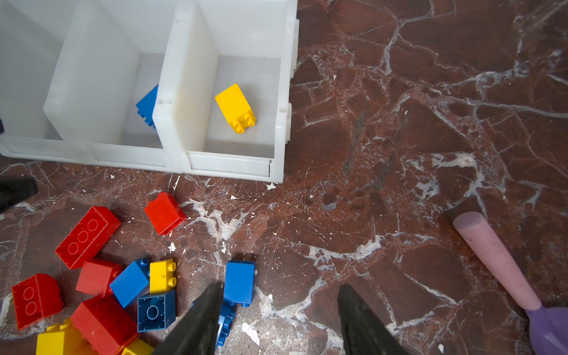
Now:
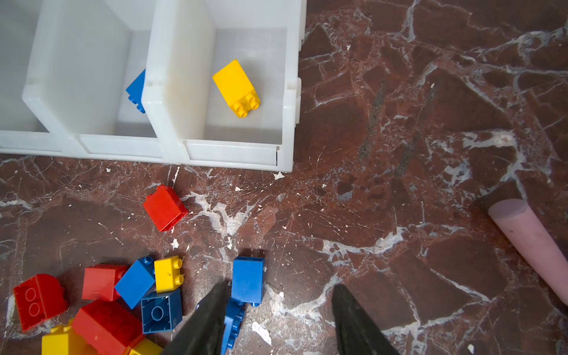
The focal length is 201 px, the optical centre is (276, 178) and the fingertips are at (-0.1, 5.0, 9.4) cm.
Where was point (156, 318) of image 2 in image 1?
[150, 317]
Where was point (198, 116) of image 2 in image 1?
[200, 130]
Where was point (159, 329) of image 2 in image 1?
[154, 327]
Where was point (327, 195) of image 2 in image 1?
[314, 205]
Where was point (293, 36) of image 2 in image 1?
[286, 65]
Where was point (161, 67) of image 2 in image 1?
[172, 88]
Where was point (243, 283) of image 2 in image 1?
[235, 285]
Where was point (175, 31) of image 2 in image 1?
[186, 59]
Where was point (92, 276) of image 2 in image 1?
[90, 275]
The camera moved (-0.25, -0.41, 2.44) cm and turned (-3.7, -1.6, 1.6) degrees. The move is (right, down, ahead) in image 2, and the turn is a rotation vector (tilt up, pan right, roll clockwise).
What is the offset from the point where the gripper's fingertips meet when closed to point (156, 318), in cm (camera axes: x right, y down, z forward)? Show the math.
In image 1: (150, 317)
Lens distortion: small
Without the rotation = (150, 317) rotated by (3.7, 1.6, -1.6) degrees = (166, 300)
Disparity in y = 300 - 318 = -18 px
Pixels from centre = 300 - 178 = 122 px
Depth = (focal length * move down - pixels from centre * move ahead) / disparity = (201 * (-0.41) - 122 * 2.44) / (-18) = (-82.41 - 297.68) / (-18) = -380.09 / (-18) = 21.1 cm
Right of the camera: about -12.7 cm
Down from the camera: about 13.8 cm
Offset = (right, down, depth) - fingertips = (-12.7, 13.8, 21.1) - (-0.1, 5.0, 9.4) = (-12.6, 8.8, 11.7) cm
If I closed now, would that point be between the fingertips? no
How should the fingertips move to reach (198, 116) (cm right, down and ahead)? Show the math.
In image 1: (200, 130)
Lens distortion: small
Without the rotation = (200, 130) rotated by (3.7, 1.6, -1.6) degrees = (204, 119)
Disparity in x = 204 - 198 = 6 px, too small to triangulate
Estimated depth: about 22.6 cm
Right of the camera: about -8.8 cm
Down from the camera: about -6.6 cm
Offset = (right, down, depth) - fingertips = (-8.8, -6.6, 22.6) - (-0.1, 5.0, 9.4) = (-8.7, -11.6, 13.2) cm
If I closed now, would that point be between the fingertips? no
